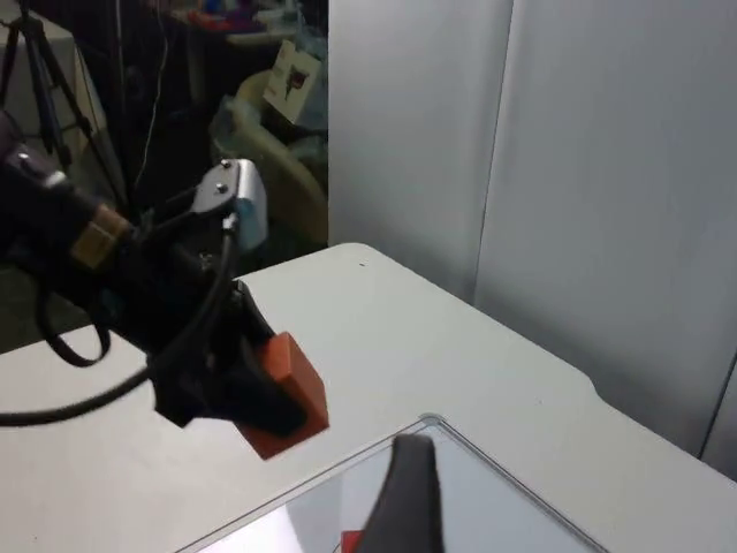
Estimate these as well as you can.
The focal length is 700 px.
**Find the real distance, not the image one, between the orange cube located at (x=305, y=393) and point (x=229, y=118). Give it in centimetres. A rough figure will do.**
Straight line: 164 cm.

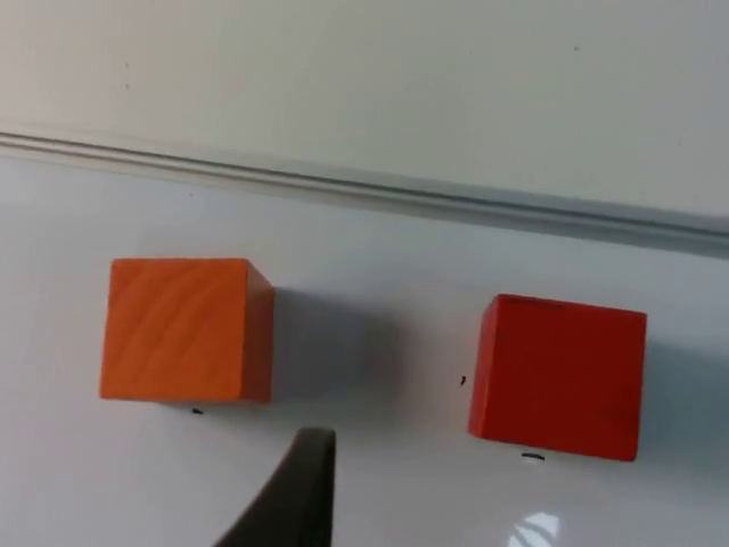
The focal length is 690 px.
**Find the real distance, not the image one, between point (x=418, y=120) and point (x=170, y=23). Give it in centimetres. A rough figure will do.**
Straight line: 13 cm.

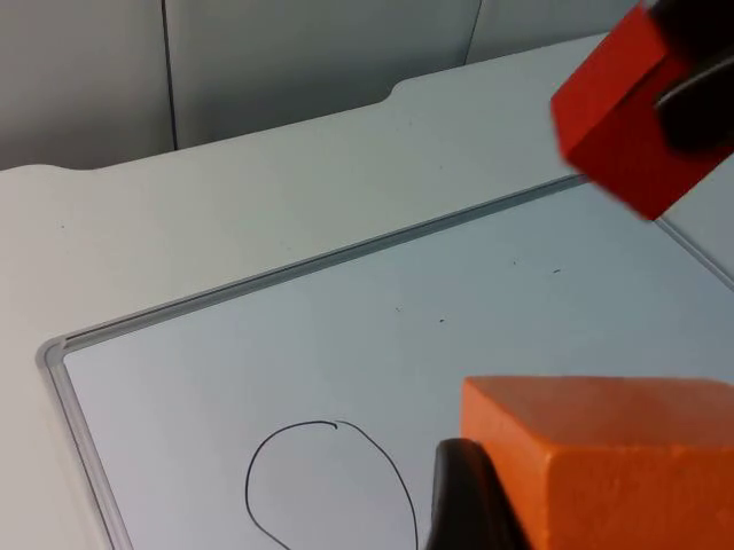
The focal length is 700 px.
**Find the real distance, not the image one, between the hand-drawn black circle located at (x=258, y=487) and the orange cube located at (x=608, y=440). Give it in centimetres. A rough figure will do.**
Straight line: 41 cm.

